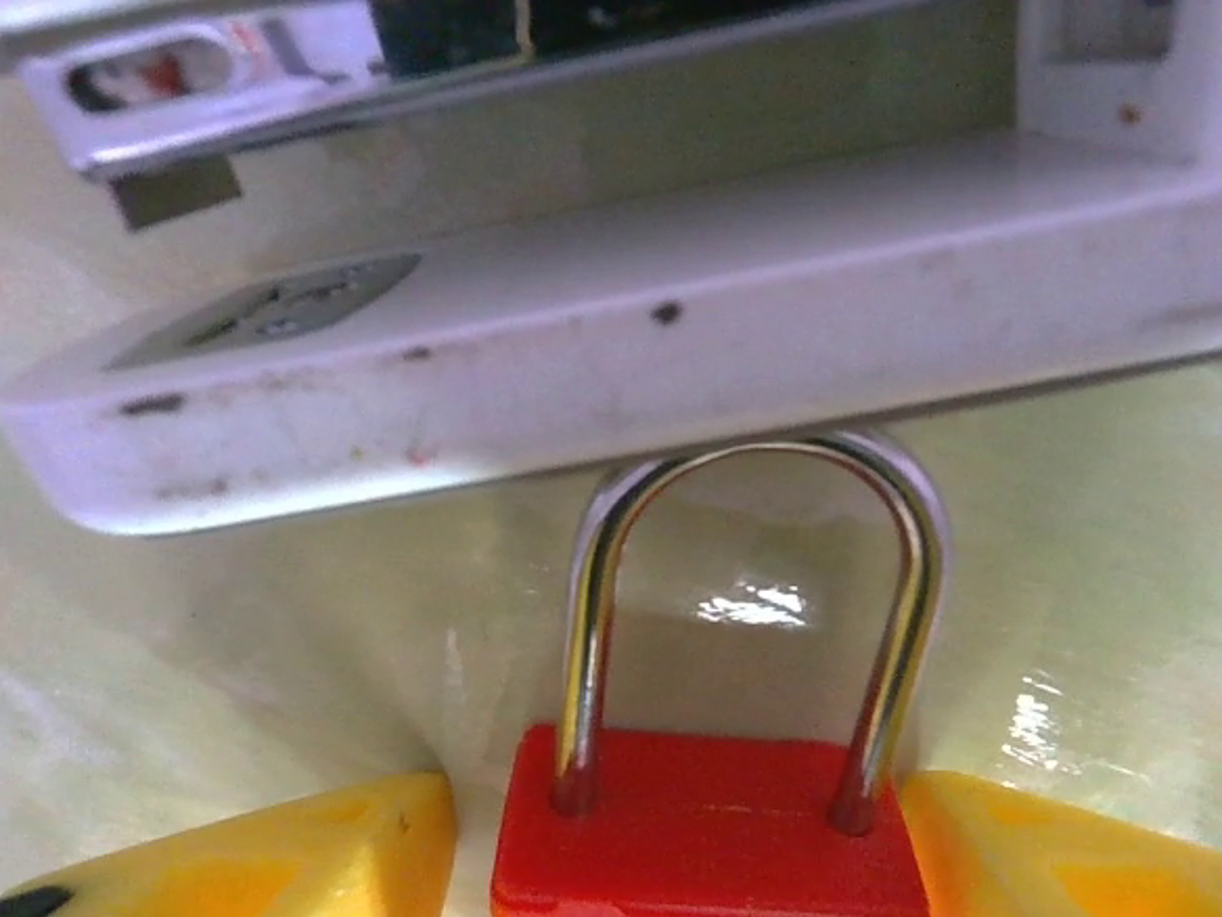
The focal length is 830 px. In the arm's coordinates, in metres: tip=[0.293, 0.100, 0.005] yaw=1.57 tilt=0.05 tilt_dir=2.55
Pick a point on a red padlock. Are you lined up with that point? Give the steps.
Red padlock: at (712, 871)
Where the gripper would land: (672, 758)
Offset right in the image ≈ 0.004 m
Offset up in the image ≈ 0.008 m, after correcting for the viewing angle (in raw pixels, the point is below the landing spot)
Image right, in the arm's axes = (cos(yaw), sin(yaw)) = (cos(1.57), sin(1.57)) = (0.001, 1.000)
Image up, in the arm's axes = (-sin(yaw), cos(yaw)) = (-1.000, 0.001)
Move = offset right · image right + offset up · image up = 0.004 · (0.001, 1.000) + 0.008 · (-1.000, 0.001) = (-0.008, 0.004) m
Target = tip + move = (0.293, 0.100) + (-0.008, 0.004) = (0.285, 0.104) m
Length of the move = √((-0.008)² + 0.004²) = 0.009 m
Lined up (within 0.02 m)? 0.009 < 0.02, so yes
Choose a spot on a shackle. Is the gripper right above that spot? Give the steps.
Shackle: at (745, 608)
Where the gripper would land: (672, 758)
Offset right in the image ≈ 0.007 m
Offset up in the image ≈ 0.025 m
Image right, in the arm's axes = (cos(yaw), sin(yaw)) = (cos(1.57), sin(1.57)) = (0.001, 1.000)
Image up, in the arm's axes = (-sin(yaw), cos(yaw)) = (-1.000, 0.001)
Move = offset right · image right + offset up · image up = 0.007 · (0.001, 1.000) + 0.025 · (-1.000, 0.001) = (-0.025, 0.007) m
Target = tip + move = (0.293, 0.100) + (-0.025, 0.007) = (0.268, 0.107) m
Length of the move = √((-0.025)² + 0.007²) = 0.026 m
Lined up (within 0.02 m)? 0.026 ≥ 0.02, so no
